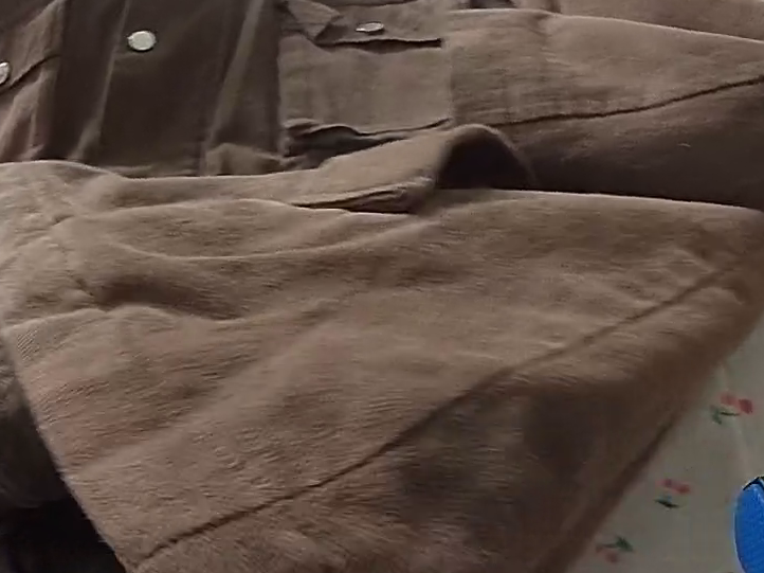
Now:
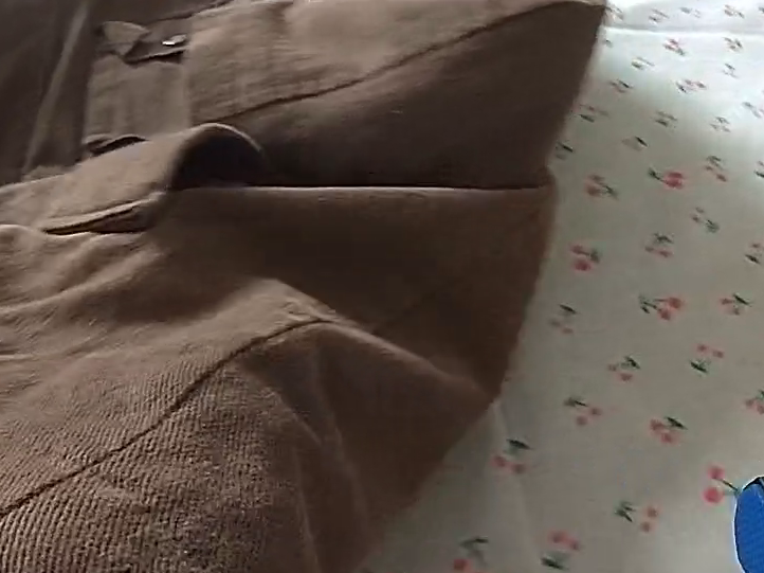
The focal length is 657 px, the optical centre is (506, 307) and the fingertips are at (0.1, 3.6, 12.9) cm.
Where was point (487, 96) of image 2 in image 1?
out of view
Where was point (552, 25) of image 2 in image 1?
out of view
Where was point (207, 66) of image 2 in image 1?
[471, 68]
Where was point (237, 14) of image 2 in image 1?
[493, 19]
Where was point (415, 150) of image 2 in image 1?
[703, 186]
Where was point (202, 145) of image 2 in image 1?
[465, 144]
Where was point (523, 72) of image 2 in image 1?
out of view
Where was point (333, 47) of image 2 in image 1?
[609, 69]
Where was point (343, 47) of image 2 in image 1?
[620, 70]
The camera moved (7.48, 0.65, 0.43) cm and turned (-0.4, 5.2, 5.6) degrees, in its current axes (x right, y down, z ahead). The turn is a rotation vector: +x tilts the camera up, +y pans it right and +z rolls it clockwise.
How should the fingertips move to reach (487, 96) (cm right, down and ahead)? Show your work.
Match in image 1: out of view, so can't triangulate
Depth by eye ≈ 22.7 cm
Right of the camera ≈ -0.7 cm
Down from the camera ≈ -7.6 cm
From the fingertips = (right, down, depth) - fingertips = (-0.7, -7.6, 22.7) - (0.1, 3.6, 12.9) = (-0.8, -11.2, 9.8) cm
Between the fingers? no
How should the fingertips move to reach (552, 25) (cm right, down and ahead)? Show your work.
Match in image 1: out of view, so can't triangulate
Depth by eye ≈ 22.3 cm
Right of the camera ≈ 1.7 cm
Down from the camera ≈ -10.2 cm
From the fingertips = (right, down, depth) - fingertips = (1.7, -10.2, 22.3) - (0.1, 3.6, 12.9) = (1.6, -13.8, 9.4) cm
Between the fingers? no
